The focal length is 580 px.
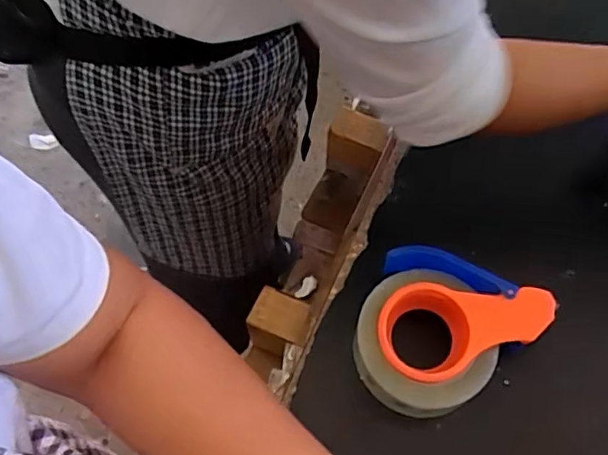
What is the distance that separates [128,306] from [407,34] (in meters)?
0.23

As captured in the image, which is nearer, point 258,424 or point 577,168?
point 258,424

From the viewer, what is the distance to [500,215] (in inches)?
22.71

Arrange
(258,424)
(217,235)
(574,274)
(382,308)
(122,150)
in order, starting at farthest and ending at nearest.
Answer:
(217,235) → (122,150) → (574,274) → (382,308) → (258,424)

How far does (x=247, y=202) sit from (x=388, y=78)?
0.38m

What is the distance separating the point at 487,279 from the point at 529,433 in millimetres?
136

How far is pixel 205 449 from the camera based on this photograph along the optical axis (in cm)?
30.8

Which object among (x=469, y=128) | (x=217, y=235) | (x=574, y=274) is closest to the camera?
(x=469, y=128)

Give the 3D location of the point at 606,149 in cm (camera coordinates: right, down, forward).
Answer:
(33.2, -8.5, 61.4)

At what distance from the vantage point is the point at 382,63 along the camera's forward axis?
1.224ft

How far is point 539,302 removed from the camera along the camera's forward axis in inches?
18.39

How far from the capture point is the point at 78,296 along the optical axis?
288mm

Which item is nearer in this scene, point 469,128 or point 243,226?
point 469,128

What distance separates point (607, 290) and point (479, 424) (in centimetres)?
18.5

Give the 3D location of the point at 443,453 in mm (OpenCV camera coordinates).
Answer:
(114, 185, 478)

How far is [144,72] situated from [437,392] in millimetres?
376

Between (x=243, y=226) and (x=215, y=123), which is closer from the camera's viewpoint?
(x=215, y=123)

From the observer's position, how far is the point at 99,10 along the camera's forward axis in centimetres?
49.3

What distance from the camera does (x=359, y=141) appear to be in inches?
26.94

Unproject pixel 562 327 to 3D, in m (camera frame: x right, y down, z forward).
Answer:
(0.237, 0.092, 0.524)

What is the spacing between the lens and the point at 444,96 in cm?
38.8

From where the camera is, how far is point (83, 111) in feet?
1.87

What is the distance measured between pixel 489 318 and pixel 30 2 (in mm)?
484
